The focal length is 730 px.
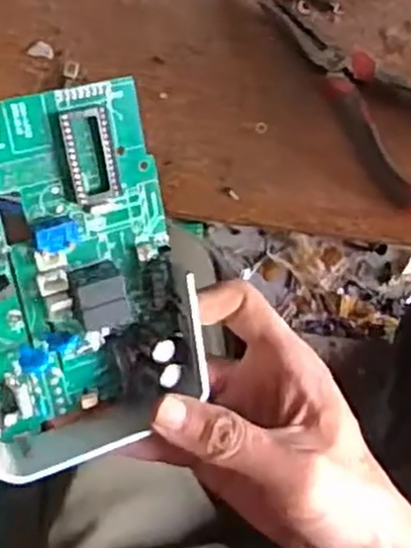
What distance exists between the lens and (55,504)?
0.516 metres

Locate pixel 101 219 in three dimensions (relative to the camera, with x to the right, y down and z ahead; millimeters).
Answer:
(-40, -22, 289)

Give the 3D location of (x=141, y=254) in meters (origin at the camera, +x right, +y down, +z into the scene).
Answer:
(-0.026, -0.008, 0.302)

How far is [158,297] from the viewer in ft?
1.008

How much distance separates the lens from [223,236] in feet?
3.757

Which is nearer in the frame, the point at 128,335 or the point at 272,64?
the point at 128,335

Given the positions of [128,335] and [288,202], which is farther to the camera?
[288,202]

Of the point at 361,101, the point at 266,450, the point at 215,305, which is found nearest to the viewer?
the point at 266,450

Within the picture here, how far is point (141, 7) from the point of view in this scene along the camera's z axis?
0.435m

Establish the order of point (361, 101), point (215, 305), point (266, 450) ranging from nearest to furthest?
point (266, 450) < point (215, 305) < point (361, 101)

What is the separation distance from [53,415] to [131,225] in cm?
8.5

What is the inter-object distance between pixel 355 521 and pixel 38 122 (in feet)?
0.678

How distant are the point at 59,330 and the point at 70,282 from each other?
24 mm

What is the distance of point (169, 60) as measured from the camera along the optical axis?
42.6 cm

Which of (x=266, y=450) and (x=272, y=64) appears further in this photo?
(x=272, y=64)

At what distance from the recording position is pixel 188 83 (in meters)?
0.422

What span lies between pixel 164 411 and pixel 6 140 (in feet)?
0.395

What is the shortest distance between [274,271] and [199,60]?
721 mm

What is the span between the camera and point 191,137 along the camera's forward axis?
41.7cm

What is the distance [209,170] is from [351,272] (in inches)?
28.91

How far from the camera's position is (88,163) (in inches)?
10.94

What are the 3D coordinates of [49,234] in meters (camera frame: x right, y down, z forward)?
(-0.056, -0.015, 0.271)

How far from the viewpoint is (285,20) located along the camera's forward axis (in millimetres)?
414
